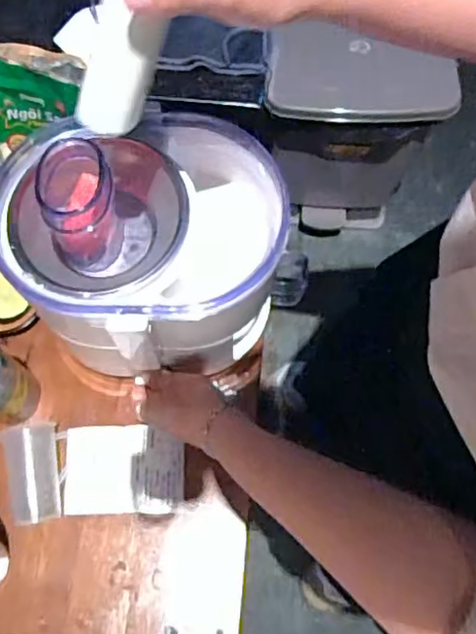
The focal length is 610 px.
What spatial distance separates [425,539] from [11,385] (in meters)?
0.362

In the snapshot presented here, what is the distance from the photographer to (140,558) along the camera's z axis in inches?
23.62

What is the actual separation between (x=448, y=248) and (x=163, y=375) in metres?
0.285

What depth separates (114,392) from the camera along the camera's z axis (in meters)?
0.642

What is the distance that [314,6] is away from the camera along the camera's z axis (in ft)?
1.098

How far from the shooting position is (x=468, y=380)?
32.8 cm

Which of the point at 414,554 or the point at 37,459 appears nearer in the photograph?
the point at 414,554

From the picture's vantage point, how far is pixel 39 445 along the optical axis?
0.591 m

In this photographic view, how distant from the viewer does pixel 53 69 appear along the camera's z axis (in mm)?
543

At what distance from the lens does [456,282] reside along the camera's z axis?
33.7cm

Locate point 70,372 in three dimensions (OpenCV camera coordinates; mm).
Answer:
(-174, 55, 636)

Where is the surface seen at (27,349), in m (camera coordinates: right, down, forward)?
(-0.229, 0.033, 0.661)

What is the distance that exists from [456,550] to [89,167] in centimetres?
35.0

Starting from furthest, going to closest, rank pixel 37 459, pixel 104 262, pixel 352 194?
pixel 352 194 > pixel 37 459 > pixel 104 262

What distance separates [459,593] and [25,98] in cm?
53.3

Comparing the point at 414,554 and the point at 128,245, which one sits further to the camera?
the point at 128,245

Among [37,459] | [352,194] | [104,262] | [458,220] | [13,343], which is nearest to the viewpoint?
[458,220]

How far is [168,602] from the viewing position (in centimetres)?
59.1

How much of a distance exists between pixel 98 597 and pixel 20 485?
0.121m

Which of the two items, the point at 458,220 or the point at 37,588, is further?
the point at 37,588

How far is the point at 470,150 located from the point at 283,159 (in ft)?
1.495

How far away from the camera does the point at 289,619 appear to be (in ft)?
3.794

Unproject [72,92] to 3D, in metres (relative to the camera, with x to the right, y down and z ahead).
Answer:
(-0.157, -0.213, 0.546)
